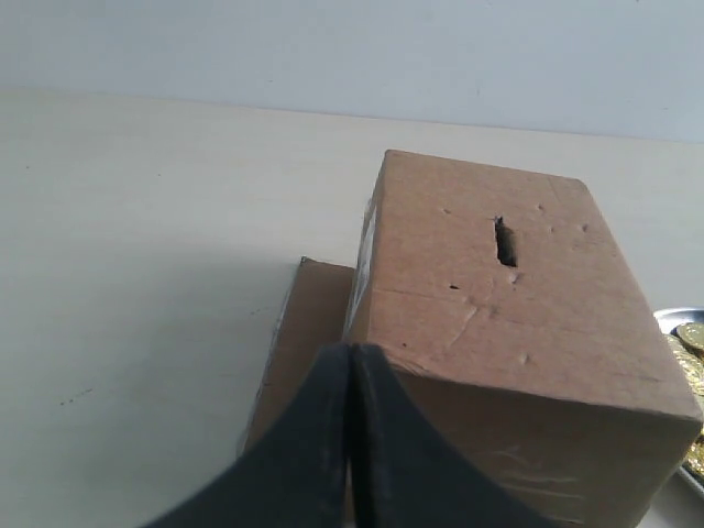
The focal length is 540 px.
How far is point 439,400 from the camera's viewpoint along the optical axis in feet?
0.697

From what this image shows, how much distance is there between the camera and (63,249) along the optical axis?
415 millimetres

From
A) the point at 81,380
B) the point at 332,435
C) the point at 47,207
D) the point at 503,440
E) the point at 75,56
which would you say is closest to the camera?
the point at 332,435

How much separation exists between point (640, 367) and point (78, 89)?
66.1 cm

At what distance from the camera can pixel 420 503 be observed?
0.063m

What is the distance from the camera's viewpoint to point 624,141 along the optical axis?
71.9 centimetres

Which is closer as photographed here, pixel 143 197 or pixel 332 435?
pixel 332 435

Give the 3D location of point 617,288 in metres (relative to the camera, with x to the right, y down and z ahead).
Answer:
(0.131, 0.024, 0.268)

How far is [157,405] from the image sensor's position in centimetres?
31.0

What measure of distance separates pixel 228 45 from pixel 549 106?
15.95 inches

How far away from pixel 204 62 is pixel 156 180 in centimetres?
20.5

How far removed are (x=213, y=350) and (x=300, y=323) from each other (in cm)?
6.0

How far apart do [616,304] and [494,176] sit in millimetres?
121

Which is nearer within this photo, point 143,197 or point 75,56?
point 143,197

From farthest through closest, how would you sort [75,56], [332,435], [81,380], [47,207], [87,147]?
[75,56]
[87,147]
[47,207]
[81,380]
[332,435]

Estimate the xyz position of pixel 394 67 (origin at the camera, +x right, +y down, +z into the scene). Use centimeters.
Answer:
(5.4, -20.8, 65.7)

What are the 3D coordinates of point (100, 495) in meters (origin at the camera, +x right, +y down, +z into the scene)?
(-0.121, 0.124, 0.266)

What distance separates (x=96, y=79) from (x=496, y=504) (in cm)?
70.4

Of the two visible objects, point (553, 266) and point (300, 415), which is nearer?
point (300, 415)

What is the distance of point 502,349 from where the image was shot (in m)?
0.224

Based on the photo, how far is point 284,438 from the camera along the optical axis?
0.078m

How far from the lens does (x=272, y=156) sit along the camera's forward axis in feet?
1.884

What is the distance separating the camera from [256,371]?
0.337 m
